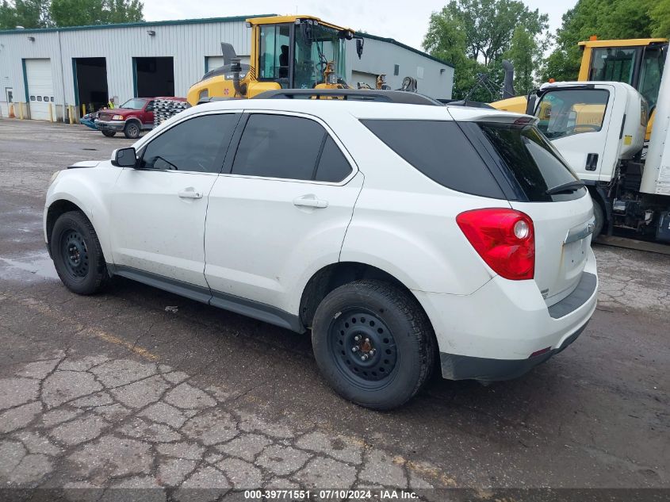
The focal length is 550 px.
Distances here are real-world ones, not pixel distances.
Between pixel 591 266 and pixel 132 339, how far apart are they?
3398 mm

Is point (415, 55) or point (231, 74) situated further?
point (415, 55)

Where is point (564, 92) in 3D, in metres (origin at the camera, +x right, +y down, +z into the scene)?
(3.37, -2.33, 8.02)

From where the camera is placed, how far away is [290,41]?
12.2 m

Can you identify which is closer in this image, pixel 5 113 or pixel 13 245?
pixel 13 245

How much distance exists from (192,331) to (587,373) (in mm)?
2995

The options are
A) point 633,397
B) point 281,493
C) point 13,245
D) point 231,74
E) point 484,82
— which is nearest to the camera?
point 281,493

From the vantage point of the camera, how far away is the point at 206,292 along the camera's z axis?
4.03m

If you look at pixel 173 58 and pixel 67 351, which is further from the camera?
pixel 173 58

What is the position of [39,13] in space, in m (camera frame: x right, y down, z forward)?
(-37.62, -30.15, 69.38)

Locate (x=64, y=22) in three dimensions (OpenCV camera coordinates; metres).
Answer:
(-31.68, -26.76, 63.91)

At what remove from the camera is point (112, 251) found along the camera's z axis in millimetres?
4555

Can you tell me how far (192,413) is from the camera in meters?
3.19

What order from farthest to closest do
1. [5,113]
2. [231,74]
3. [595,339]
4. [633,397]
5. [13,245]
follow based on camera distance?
[5,113], [231,74], [13,245], [595,339], [633,397]

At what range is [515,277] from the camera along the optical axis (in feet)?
9.22

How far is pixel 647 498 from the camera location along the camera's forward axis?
2.64m

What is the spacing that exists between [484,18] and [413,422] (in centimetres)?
8114

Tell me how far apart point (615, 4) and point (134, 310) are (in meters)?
34.4

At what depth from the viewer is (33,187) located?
35.5ft

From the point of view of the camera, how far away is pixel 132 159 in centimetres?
430

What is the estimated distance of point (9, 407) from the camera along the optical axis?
10.4 feet

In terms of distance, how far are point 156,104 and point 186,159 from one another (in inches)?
863

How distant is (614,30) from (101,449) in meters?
30.4
